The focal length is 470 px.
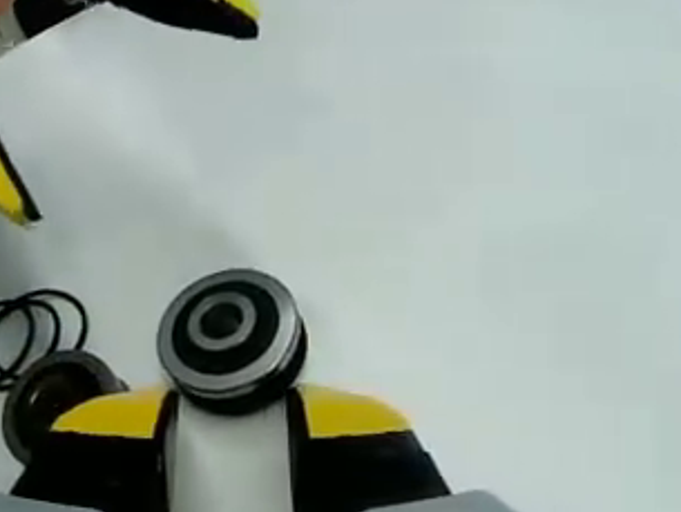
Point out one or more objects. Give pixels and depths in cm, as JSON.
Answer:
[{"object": "wheel", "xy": [231, 338], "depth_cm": 12.3}]

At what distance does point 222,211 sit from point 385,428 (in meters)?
0.123

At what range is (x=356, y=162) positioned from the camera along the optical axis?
0.195 meters

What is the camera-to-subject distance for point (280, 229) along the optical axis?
0.176m

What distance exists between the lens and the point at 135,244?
0.590 feet

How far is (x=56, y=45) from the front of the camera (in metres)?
0.383

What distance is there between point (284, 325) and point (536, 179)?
0.371ft

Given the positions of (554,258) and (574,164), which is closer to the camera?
(554,258)

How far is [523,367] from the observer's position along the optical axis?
12.8 cm

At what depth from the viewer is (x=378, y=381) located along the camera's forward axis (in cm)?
13.3

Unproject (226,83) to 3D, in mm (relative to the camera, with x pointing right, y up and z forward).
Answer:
(-65, 101, 258)

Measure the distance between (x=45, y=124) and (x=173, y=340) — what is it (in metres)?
0.236

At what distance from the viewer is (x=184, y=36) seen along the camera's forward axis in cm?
32.4

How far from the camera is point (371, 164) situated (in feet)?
0.634

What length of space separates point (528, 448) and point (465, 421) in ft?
0.065

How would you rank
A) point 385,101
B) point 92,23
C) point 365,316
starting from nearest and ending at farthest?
point 365,316
point 385,101
point 92,23

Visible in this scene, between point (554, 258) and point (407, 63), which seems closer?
point (554, 258)

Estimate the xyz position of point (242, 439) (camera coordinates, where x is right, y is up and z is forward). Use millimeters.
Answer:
(-24, -52, 125)
